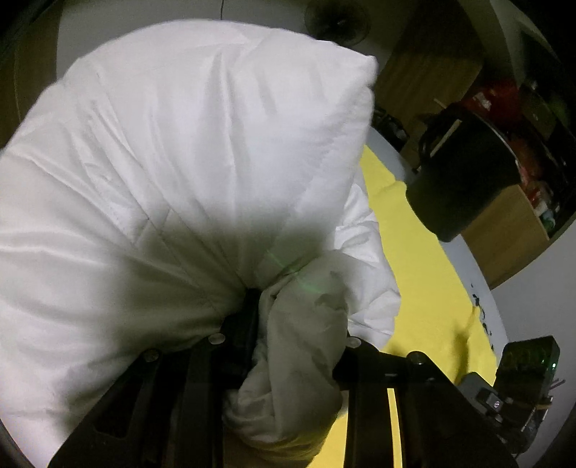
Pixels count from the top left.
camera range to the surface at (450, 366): 0.191 meters
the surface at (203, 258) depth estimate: 0.116 meters
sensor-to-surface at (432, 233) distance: 0.339 meters
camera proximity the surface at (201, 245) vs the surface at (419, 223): the surface at (201, 245)
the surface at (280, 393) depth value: 0.061 meters
